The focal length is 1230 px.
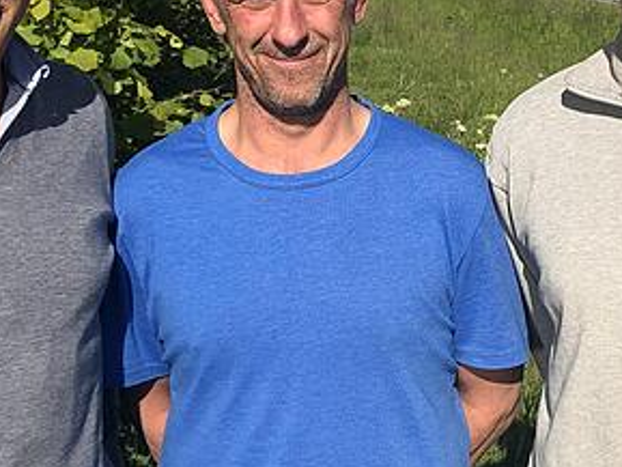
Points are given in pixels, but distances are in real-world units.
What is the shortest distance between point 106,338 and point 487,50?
39.3 feet

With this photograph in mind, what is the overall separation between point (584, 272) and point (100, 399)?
0.89 meters

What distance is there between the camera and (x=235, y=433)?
2.15 meters

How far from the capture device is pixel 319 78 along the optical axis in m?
2.17

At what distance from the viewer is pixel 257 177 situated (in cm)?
219

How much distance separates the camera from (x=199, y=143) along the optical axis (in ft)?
7.50

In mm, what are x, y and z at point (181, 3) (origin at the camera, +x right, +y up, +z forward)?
(-345, 618, 3321)

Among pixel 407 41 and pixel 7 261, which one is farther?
pixel 407 41

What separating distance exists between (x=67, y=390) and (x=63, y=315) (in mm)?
129

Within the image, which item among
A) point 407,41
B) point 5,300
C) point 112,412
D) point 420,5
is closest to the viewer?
point 5,300

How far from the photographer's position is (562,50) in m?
13.5

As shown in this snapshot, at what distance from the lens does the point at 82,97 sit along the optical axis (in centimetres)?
233

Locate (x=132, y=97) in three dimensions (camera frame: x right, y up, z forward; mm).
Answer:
(-433, 330, 3020)

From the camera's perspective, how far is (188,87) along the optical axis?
3625 millimetres

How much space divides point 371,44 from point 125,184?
13.0 meters

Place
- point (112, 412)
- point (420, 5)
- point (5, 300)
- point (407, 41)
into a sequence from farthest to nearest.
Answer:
point (420, 5) → point (407, 41) → point (112, 412) → point (5, 300)

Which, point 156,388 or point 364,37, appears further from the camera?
point 364,37

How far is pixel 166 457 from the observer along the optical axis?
2.26m

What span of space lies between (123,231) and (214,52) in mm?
1256

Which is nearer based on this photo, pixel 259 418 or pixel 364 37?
pixel 259 418

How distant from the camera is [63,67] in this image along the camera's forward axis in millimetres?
2426

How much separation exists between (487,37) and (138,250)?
13167 mm

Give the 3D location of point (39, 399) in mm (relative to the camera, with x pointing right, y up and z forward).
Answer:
(-435, -266, 2011)
